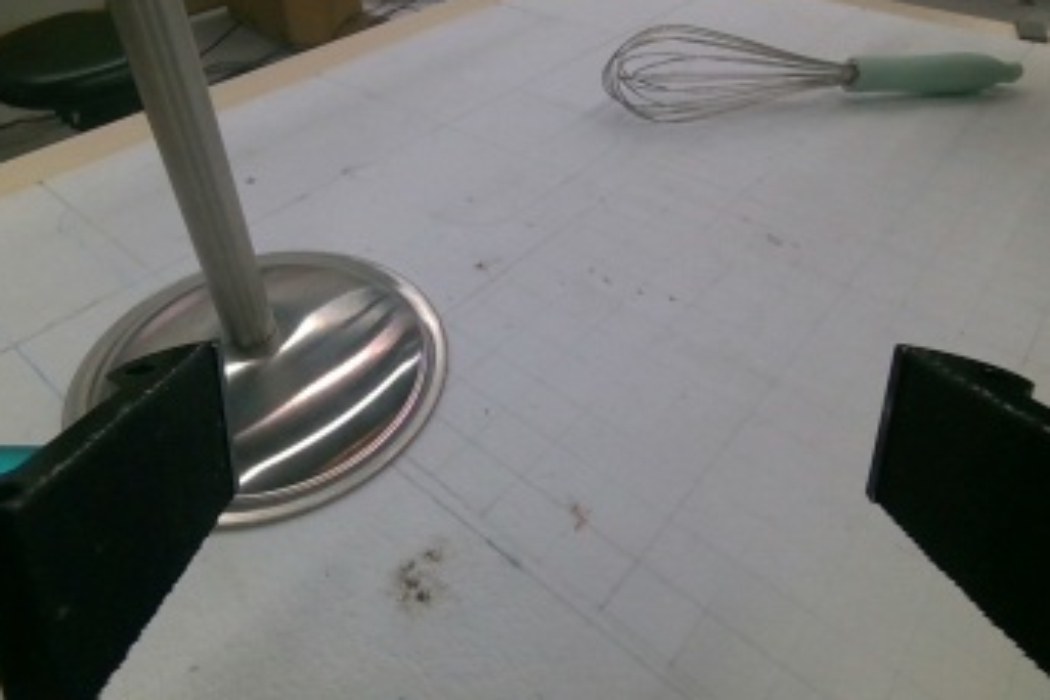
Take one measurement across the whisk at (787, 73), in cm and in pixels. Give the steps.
Physical size ≈ 27.6 cm
Opposite edges: (603, 73), (1020, 73)
Apparent size = 1020 − 603 = 417 px
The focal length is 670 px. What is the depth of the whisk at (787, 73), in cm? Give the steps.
Depth = focal length × physical size ÷ apparent size = 670 × 27.6 ÷ 417 = 44.3 cm
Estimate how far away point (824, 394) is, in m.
0.257
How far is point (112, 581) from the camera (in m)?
0.065
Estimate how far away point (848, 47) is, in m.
0.511
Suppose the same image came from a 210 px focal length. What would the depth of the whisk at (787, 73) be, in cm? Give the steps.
Depth = focal length × physical size ÷ apparent size = 210 × 27.6 ÷ 417 = 13.9 cm
